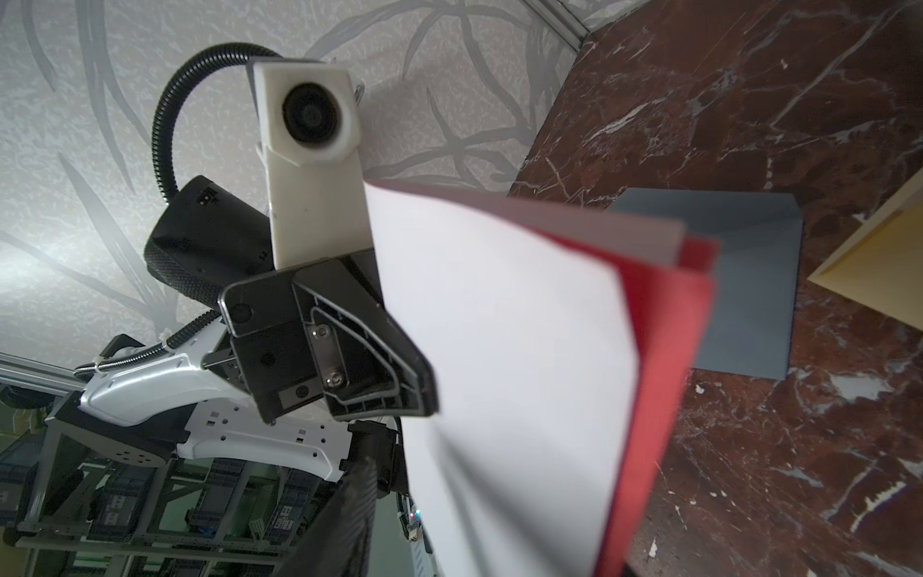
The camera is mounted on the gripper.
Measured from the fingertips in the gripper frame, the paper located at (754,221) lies 228 millimetres right, 23 millimetres up and 181 millimetres forward.
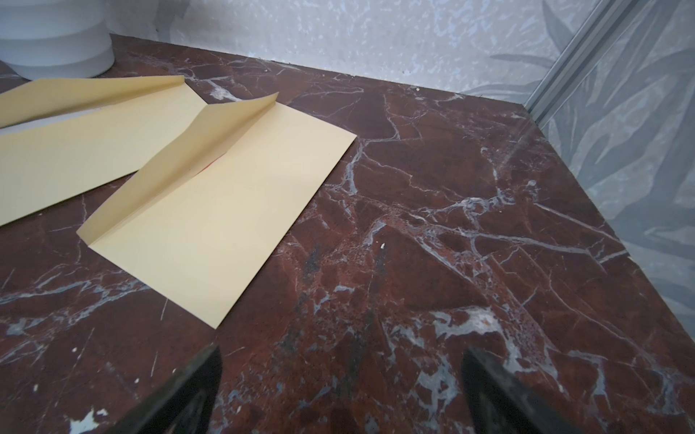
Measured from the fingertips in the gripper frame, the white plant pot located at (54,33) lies 274 millimetres left, 132 millimetres up and 215 millimetres forward.
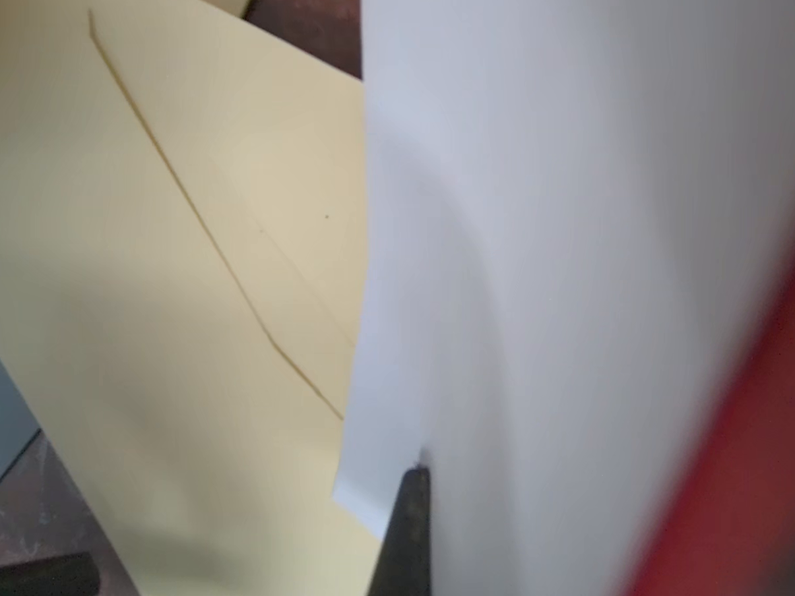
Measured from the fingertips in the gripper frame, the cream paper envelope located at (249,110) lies 50 millimetres left, 62 millimetres up and 60 millimetres forward.
